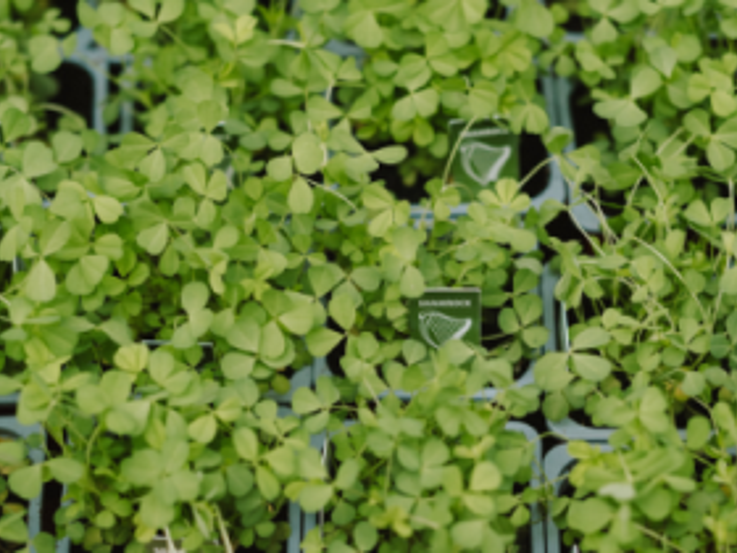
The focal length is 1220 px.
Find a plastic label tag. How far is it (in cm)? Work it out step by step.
Pixel: (482, 154)
Edge pixels: (456, 151), (519, 156)
Size in pixels = sqrt((519 - 456)^2 + (156 - 151)^2) = 63 px
True size: about 2.6 cm
Depth = focal length * true size / size in pixels = 1220 * 2.6 / 63 = 50.3 cm
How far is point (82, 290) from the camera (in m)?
0.429
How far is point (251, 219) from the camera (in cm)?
44.8
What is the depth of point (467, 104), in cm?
49.1
